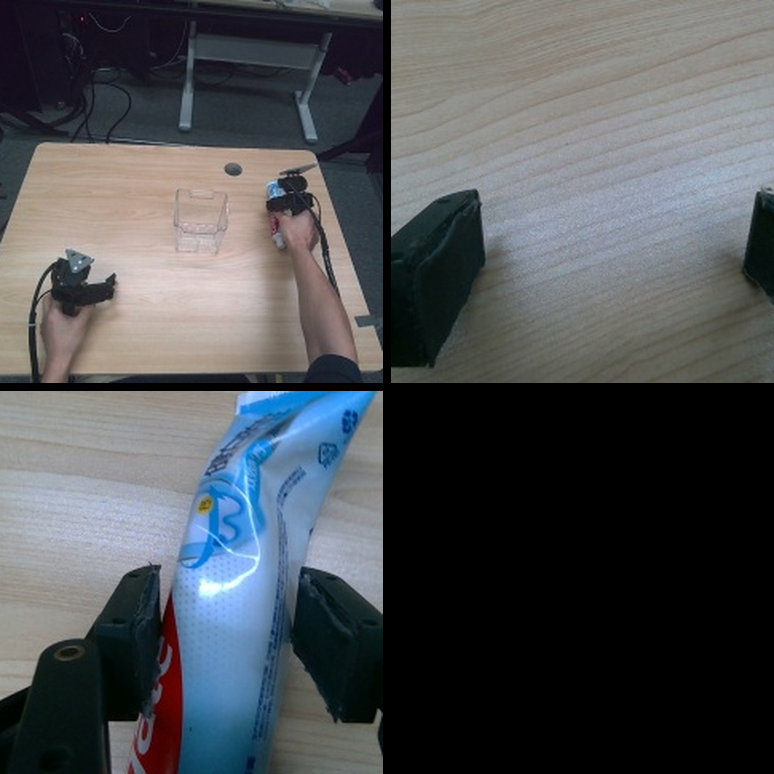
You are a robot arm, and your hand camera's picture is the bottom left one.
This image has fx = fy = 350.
> From where this photo was taken, how far away is the tube seen at (237, 607)?
A. 8.0 cm B. 5.3 cm
A
> What is the depth value of the surface at (352, 493)?
A. 13.5 cm B. 27.8 cm C. 116.8 cm D. 56.9 cm
A
> Could you estimate how far the surface at (168, 474) is from the camera?
A. 13.9 cm B. 6.8 cm C. 28.6 cm
A
> How far is the surface at (364, 714) from where the picture was taken?
A. 7.4 cm B. 15.4 cm
A
> Estimate depth: the surface at (243, 656).
A. 16.7 cm B. 8.4 cm C. 4.2 cm
B
> Let me check the distance from the surface at (352, 493) to the tube seen at (237, 607).
A. 14.8 cm B. 25.1 cm C. 8.7 cm
C
